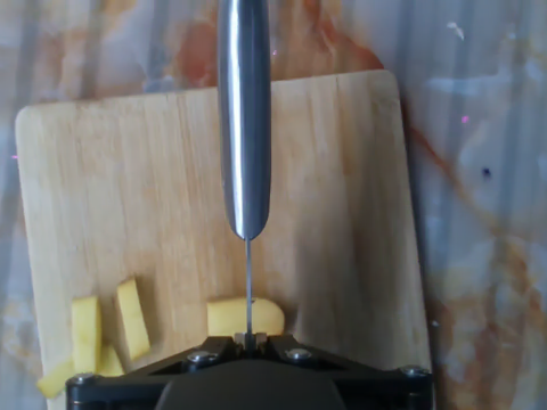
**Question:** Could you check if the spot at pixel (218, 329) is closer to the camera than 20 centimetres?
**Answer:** no

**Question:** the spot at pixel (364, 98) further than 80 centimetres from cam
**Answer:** no

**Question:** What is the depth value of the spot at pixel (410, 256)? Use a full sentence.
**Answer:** The spot at pixel (410, 256) lies at roughly 32.5 centimetres from the camera.

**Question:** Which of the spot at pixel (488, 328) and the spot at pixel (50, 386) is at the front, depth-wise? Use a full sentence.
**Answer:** Between the spot at pixel (488, 328) and the spot at pixel (50, 386), the one more in the foreground is the spot at pixel (50, 386).

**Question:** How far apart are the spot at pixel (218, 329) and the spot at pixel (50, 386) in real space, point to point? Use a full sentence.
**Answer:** The spot at pixel (50, 386) lies at a distance from the spot at pixel (218, 329) of about 10.3 centimetres.

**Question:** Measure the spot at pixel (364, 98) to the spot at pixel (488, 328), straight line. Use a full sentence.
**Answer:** Taking depth into account, the spot at pixel (364, 98) and the spot at pixel (488, 328) are 17.3 centimetres apart.

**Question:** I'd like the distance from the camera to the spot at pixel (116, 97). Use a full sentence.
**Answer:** The estimated depth of the spot at pixel (116, 97) from the camera is 32.5 centimetres.

